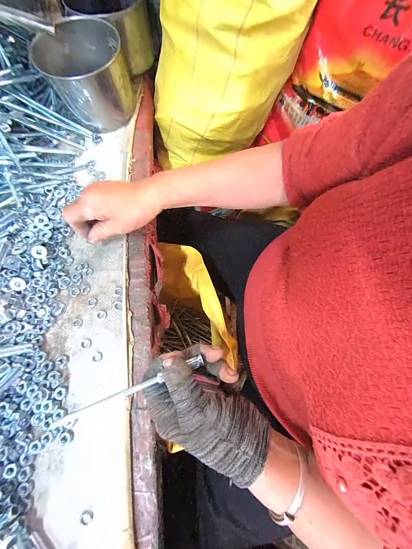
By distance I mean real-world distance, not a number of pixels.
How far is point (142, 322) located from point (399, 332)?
0.900ft

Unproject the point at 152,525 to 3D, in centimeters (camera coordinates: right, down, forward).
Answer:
(-5.9, 27.7, 24.0)

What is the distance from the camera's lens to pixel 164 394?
0.690 feet

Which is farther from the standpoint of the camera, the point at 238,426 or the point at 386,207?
the point at 238,426

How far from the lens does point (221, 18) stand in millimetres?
306

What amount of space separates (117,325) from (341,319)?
0.877ft

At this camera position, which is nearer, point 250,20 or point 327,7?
point 250,20

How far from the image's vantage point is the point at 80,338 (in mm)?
294

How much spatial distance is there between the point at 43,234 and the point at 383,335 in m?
0.412

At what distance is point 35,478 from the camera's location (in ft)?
0.814

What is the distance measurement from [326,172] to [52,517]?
1.594 ft

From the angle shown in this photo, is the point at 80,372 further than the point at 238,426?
Yes

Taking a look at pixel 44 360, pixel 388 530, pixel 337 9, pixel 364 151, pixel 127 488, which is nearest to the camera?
pixel 388 530

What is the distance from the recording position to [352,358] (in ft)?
0.554

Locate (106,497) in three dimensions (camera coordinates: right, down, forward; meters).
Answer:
(-0.112, 0.251, 0.245)

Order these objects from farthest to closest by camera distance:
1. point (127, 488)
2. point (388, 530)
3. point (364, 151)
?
point (127, 488) → point (364, 151) → point (388, 530)

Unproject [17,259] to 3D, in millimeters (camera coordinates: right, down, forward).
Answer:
(-263, -21, 305)

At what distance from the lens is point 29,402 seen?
26.2cm

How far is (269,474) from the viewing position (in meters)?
0.187

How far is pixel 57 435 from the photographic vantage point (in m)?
0.260

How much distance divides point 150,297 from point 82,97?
349mm

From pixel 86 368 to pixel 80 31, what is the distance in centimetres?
51.5

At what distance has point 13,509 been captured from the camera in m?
0.228
